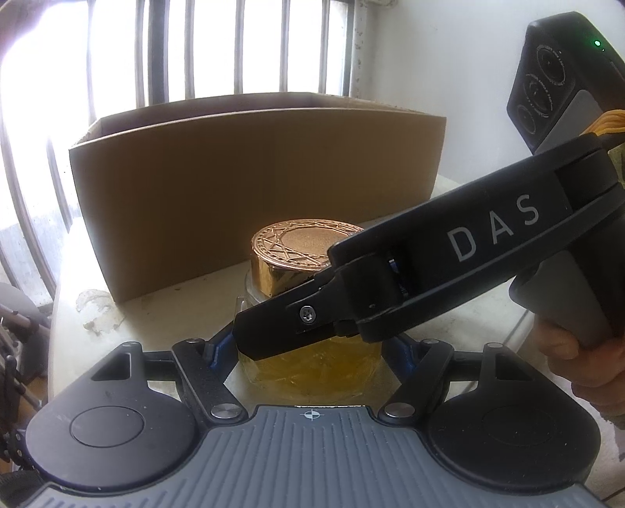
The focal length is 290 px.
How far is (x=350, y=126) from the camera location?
21.3 centimetres

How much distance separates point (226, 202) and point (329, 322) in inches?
5.17

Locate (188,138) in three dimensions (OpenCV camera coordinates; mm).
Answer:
(-71, -67, 145)

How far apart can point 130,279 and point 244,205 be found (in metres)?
0.090

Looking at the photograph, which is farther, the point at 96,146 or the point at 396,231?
the point at 96,146

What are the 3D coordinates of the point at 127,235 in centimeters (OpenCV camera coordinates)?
(-10.9, -1.3, 14.6)

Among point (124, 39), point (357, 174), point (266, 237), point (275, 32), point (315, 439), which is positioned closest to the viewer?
point (315, 439)

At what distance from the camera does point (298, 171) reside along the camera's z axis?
203 millimetres

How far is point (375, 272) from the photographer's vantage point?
63 mm

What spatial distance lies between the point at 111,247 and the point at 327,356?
136 millimetres

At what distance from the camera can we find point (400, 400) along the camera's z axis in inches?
2.60

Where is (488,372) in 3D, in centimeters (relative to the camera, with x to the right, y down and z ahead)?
(5.1, 3.3, 7.1)

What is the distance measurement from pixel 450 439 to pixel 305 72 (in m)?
0.829

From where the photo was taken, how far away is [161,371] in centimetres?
8.2

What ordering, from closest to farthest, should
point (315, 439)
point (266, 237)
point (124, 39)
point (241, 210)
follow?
point (315, 439)
point (266, 237)
point (241, 210)
point (124, 39)

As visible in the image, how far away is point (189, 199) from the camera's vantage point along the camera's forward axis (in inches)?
6.39

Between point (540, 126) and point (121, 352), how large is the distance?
208 millimetres

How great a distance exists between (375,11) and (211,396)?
42.09 inches

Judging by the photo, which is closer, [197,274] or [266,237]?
[266,237]

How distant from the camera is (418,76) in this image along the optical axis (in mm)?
696

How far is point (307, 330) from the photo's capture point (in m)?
0.080

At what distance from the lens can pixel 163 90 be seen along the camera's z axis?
0.520 meters

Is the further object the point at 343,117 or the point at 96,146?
the point at 343,117
